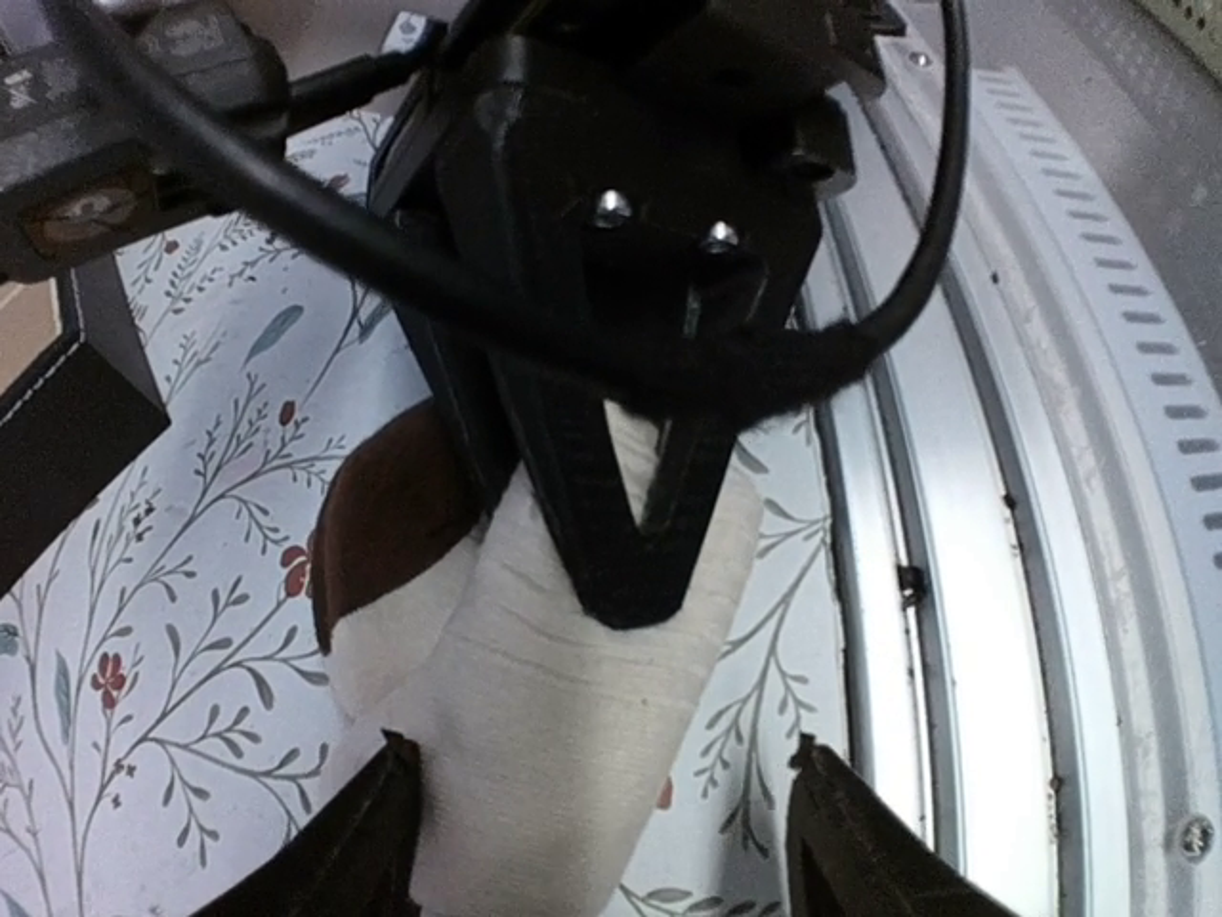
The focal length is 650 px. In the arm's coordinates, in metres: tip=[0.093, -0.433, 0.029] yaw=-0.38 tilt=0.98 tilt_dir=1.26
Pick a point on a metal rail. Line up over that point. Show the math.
Metal rail: at (993, 478)
Going straight down, the gripper lands at: (607, 778)
Offset right in the picture ≈ 0.088 m
Offset up in the picture ≈ 0.058 m
Picture right, in the arm's axes = (cos(yaw), sin(yaw)) = (cos(-0.38), sin(-0.38)) = (0.929, -0.371)
Picture up, in the arm's axes = (-sin(yaw), cos(yaw)) = (0.371, 0.929)
Move = offset right · picture right + offset up · picture up = 0.088 · (0.929, -0.371) + 0.058 · (0.371, 0.929) = (0.103, 0.021) m
New position = tip + move = (0.093, -0.433) + (0.103, 0.021) = (0.196, -0.412) m
Length of the move = √(0.103² + 0.021²) = 0.105 m
Lined up already (within 0.02 m)? 0.105 ≥ 0.02, so no
